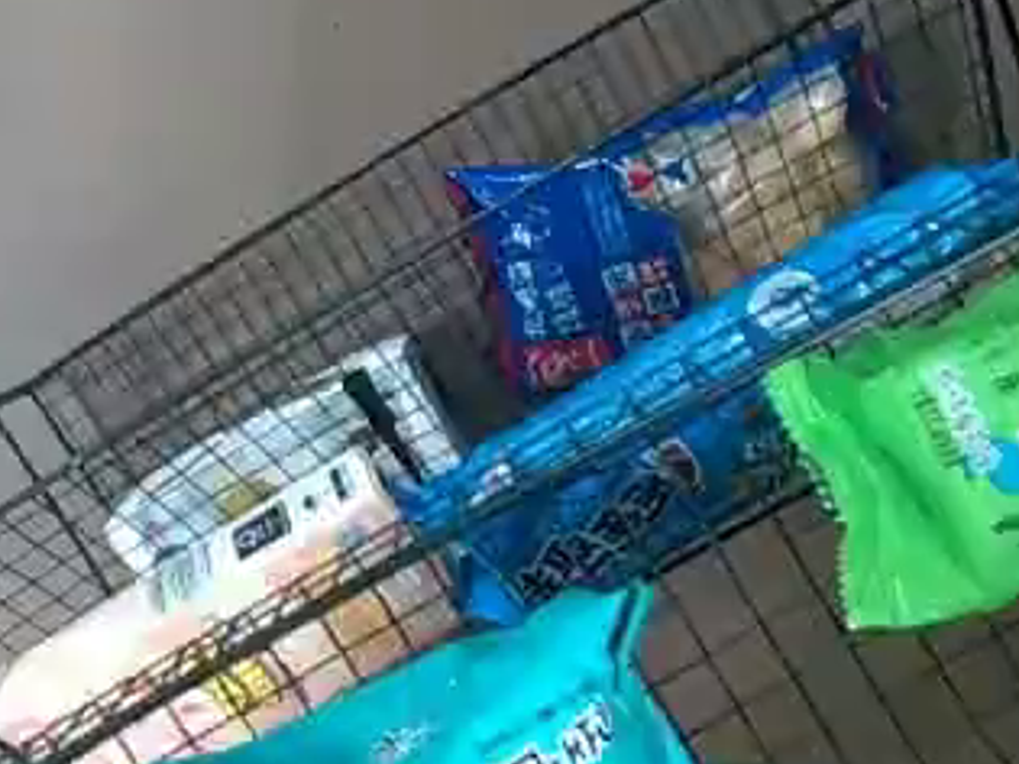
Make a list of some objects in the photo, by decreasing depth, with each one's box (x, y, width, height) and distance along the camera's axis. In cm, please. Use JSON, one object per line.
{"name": "white snack package", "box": [107, 337, 352, 236], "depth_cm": 55.0}
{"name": "dark blue snack bag", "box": [446, 162, 246, 236], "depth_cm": 53.5}
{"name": "blue cookie package", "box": [446, 29, 440, 369], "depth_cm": 53.4}

